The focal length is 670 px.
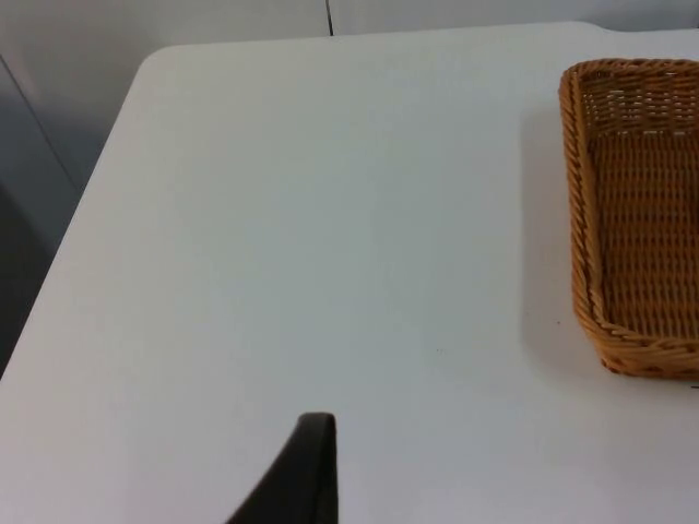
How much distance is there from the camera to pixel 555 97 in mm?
641

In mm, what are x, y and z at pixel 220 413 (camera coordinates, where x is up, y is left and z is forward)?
(-94, 90, 453)

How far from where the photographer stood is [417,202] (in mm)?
566

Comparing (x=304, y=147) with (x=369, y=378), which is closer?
(x=369, y=378)

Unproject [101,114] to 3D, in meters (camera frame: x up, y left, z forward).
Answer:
(0.201, 0.316, 0.846)

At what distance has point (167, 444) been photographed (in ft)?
1.447

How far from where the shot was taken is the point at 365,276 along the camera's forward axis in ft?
1.700

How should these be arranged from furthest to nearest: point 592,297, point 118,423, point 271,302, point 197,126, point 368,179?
point 197,126
point 368,179
point 271,302
point 118,423
point 592,297

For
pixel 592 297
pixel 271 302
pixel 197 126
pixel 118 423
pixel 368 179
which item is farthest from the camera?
pixel 197 126

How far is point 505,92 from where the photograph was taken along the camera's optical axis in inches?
25.69

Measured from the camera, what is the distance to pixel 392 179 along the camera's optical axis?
0.587m

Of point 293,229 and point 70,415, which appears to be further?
point 293,229

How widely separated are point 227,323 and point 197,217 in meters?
0.122

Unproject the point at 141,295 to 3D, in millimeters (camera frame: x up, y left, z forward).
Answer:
(-17, 166, 527)

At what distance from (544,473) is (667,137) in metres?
0.325

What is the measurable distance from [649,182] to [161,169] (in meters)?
0.424

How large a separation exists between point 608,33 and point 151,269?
520 mm

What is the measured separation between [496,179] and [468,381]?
0.664 ft

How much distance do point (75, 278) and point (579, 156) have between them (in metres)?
0.402

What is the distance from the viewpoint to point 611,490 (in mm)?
396

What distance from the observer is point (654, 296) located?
1.528ft

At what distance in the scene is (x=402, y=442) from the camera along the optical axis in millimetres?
427

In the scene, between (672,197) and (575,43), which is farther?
(575,43)
